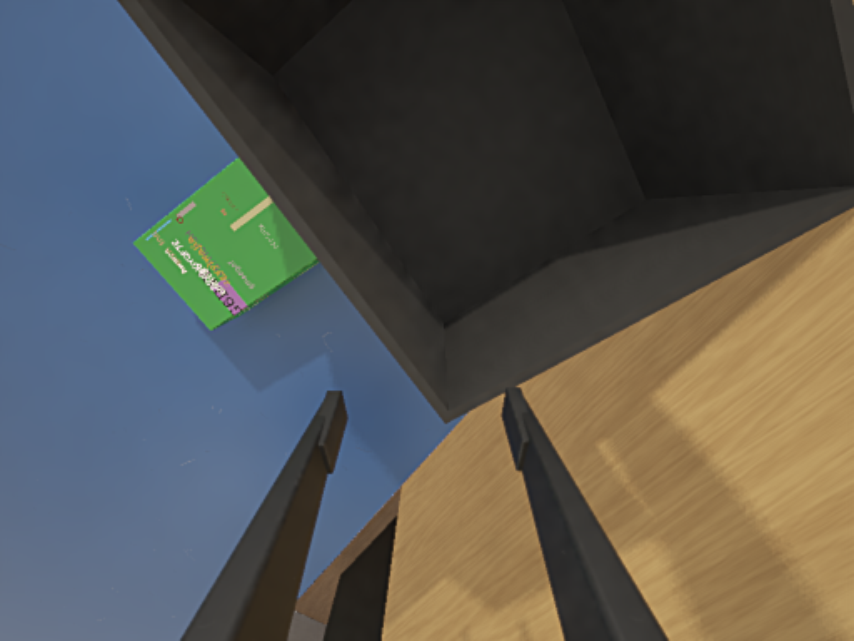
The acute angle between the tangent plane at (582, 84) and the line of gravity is 90 degrees.
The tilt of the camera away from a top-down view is 19 degrees.
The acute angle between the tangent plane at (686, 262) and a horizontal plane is 90 degrees.
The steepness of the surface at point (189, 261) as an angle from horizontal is 0 degrees.
